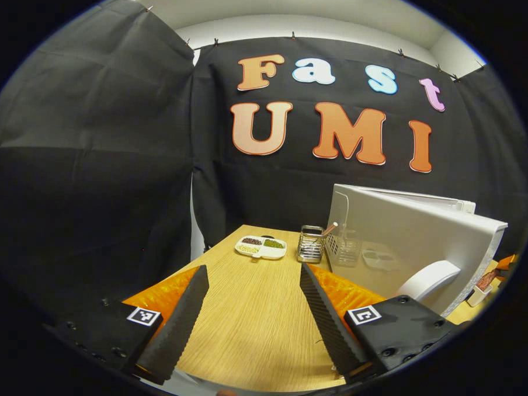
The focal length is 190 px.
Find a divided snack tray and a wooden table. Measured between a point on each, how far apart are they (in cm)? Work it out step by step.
Divided snack tray: at (260, 247), depth ≈ 56.0 cm
Wooden table: at (251, 302), depth ≈ 28.9 cm
Offset across the image ≈ 4.3 cm
Depth offset = 56.0 − 28.9 = 27.1 cm
Distance = √(offset across the image² + depth offset²) = √(4.3² + 27.1²) = 27.4 cm
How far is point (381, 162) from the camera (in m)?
0.728
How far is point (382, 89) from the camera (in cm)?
68.8
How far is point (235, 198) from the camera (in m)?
1.009
